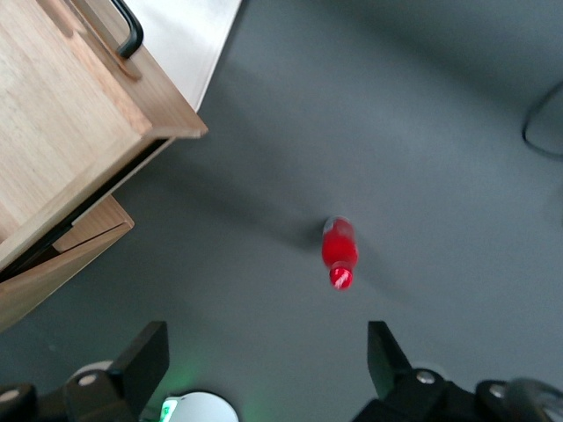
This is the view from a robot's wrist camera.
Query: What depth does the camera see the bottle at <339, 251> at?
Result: 18.3 inches.
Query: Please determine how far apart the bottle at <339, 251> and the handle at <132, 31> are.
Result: 13.5 inches.
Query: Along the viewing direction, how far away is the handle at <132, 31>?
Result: 11.6 inches.
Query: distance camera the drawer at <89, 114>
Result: 14.7 inches.
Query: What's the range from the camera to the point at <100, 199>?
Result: 14.9 inches.
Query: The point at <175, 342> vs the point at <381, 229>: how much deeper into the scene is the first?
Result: 4.4 inches.
